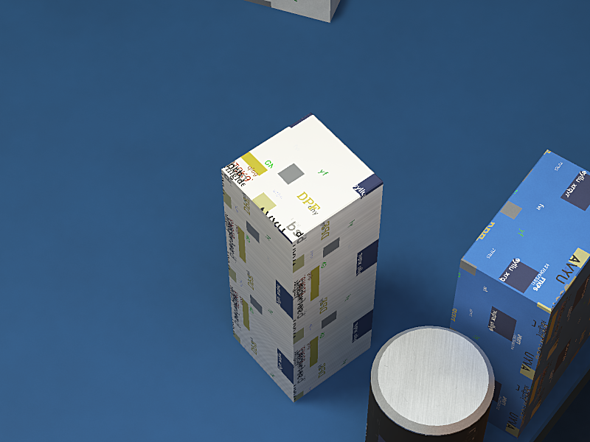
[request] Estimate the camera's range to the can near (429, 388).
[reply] About 0.872 metres.
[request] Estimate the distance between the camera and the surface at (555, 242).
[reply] About 0.867 metres.
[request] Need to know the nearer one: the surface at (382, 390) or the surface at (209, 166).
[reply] The surface at (382, 390).
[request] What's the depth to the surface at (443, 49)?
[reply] About 1.170 metres.
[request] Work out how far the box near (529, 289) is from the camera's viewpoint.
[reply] About 0.848 metres.
